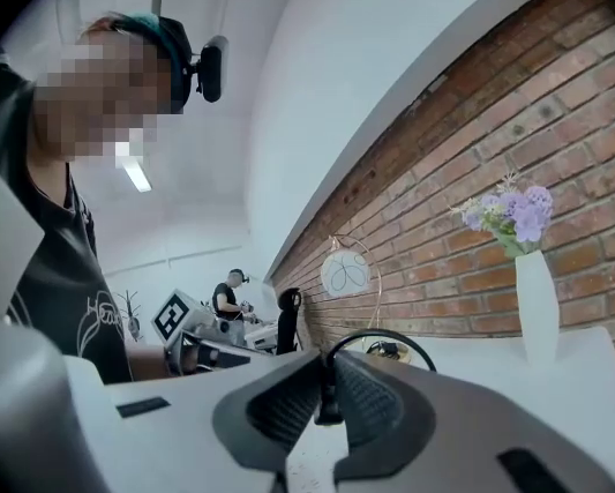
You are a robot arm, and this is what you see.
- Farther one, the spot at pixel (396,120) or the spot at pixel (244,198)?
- Measured from the camera, the farther of the spot at pixel (396,120) and the spot at pixel (244,198) is the spot at pixel (244,198).
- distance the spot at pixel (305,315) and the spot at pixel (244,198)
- The direct distance between the spot at pixel (305,315) and the spot at pixel (244,198) works out to 2.60 meters.
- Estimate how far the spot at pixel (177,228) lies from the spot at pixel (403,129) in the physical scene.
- A straight line from the spot at pixel (403,129) to the spot at pixel (177,228) would be 3.37 meters long.
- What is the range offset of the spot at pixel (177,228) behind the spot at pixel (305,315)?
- The range offset of the spot at pixel (177,228) beyond the spot at pixel (305,315) is 1.10 meters.
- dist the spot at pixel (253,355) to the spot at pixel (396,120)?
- The vector from the spot at pixel (253,355) to the spot at pixel (396,120) has a length of 0.72 meters.
